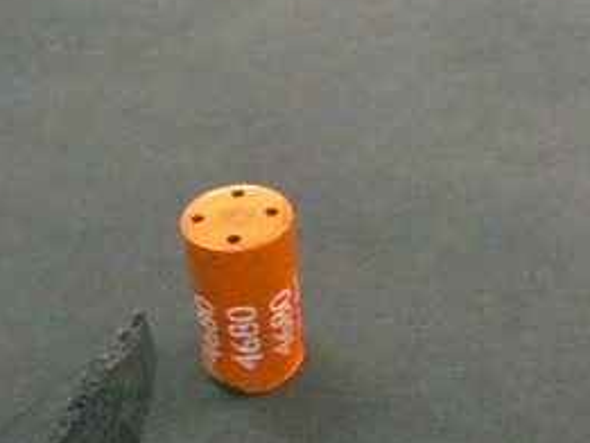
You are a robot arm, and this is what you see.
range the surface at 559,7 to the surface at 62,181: 46.3 cm
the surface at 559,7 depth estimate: 78.0 cm
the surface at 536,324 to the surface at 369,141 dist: 20.1 cm
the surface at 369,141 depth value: 59.0 cm
